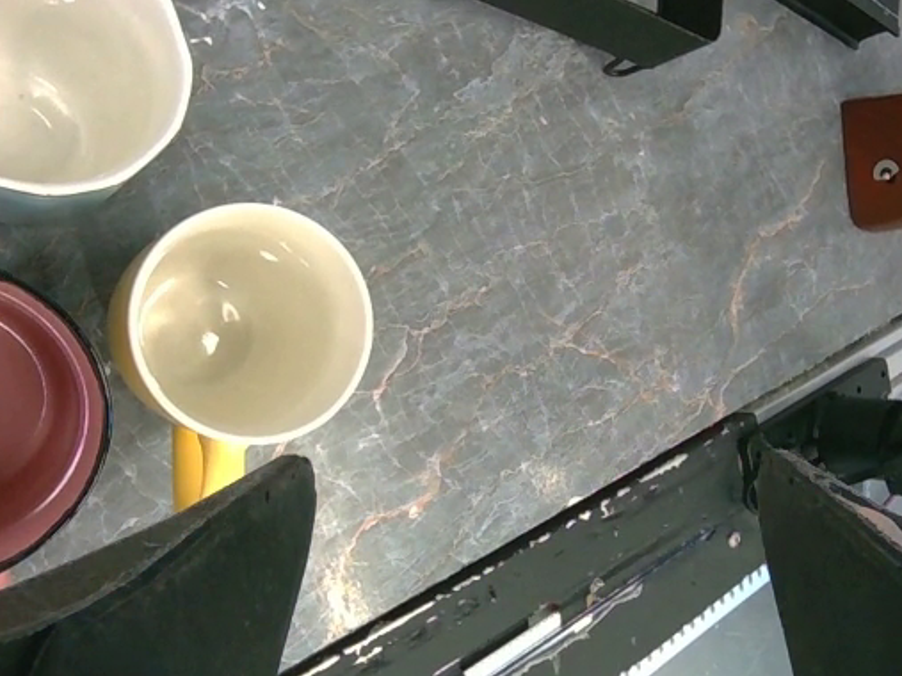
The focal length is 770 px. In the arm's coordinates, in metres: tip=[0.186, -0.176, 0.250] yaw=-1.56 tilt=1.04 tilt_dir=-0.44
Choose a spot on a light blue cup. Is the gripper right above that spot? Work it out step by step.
Light blue cup: at (4, 45)
Spot straight below the gripper: (280, 427)
Error right in the picture ≈ -0.079 m
Error up in the picture ≈ 0.140 m
Picture right, in the arm's axes = (cos(yaw), sin(yaw)) = (cos(-1.56), sin(-1.56)) = (0.011, -1.000)
Picture up, in the arm's axes = (-sin(yaw), cos(yaw)) = (1.000, 0.011)
Move = error right · picture right + error up · picture up = -0.079 · (0.011, -1.000) + 0.140 · (1.000, 0.011) = (0.139, 0.081) m
Target = tip + move = (0.186, -0.176) + (0.139, 0.081) = (0.325, -0.095) m
Length of the move = √(0.139² + 0.081²) = 0.161 m
Lined up (within 0.02 m)? 0.161 ≥ 0.02, so no
